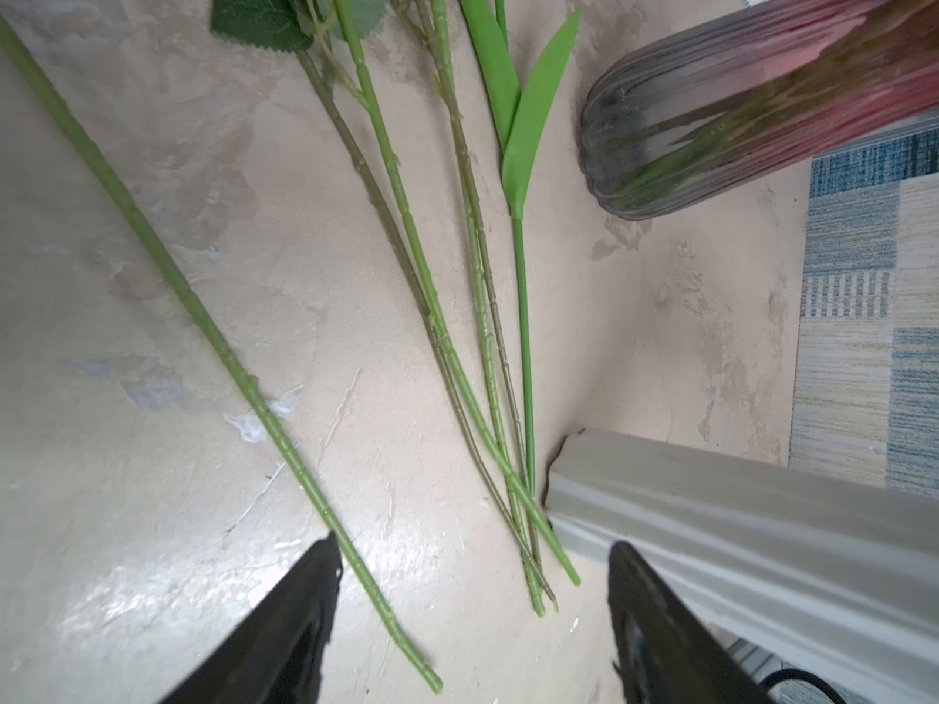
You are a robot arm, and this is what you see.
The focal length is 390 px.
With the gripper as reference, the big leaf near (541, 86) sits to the right.
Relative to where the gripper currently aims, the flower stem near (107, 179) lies 12 cm left and 7 cm up.
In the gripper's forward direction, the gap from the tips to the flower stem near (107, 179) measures 8 cm.
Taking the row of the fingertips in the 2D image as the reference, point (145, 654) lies below it.
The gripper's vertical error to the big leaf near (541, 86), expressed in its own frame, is 11 cm up.
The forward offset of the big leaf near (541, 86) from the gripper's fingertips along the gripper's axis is 20 cm.
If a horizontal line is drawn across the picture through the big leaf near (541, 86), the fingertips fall below it.
